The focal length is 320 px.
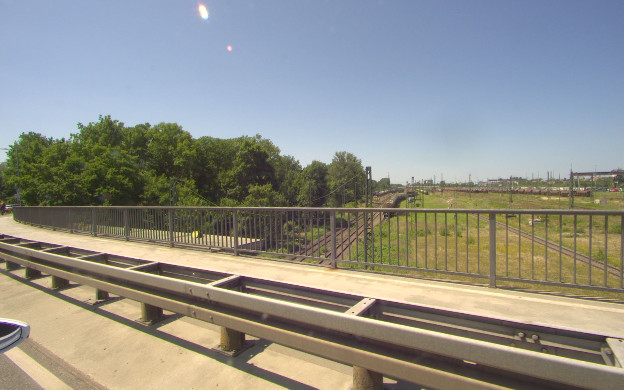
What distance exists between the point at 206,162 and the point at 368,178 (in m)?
60.0

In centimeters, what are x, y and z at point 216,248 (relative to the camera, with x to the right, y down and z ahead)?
(-210, 99, 698)

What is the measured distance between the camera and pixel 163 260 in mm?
6653

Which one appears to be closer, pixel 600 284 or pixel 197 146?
pixel 600 284

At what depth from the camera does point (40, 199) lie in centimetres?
4210

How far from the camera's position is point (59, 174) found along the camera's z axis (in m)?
41.4

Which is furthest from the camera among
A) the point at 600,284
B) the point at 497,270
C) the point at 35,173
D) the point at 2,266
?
the point at 35,173

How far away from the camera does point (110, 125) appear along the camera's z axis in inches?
2434

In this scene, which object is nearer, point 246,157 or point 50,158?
point 50,158

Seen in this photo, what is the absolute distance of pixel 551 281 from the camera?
102 feet

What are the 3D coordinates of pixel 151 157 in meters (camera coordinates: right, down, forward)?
(-31.44, -8.11, 62.31)

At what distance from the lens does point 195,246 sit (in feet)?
26.4

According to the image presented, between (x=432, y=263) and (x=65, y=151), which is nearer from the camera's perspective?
(x=432, y=263)

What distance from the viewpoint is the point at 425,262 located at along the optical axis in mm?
40782

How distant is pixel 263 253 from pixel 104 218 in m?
7.07

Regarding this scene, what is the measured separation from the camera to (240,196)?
67.6 m

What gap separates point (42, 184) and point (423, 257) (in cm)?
4954

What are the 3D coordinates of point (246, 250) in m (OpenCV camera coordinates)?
(-1.35, 0.96, 6.49)

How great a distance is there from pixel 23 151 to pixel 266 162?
41668 millimetres

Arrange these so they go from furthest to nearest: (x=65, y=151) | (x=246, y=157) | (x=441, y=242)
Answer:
(x=246, y=157) > (x=441, y=242) > (x=65, y=151)

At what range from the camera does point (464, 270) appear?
36169 mm

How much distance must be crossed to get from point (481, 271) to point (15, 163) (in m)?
65.4

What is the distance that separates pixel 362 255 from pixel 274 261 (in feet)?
40.9
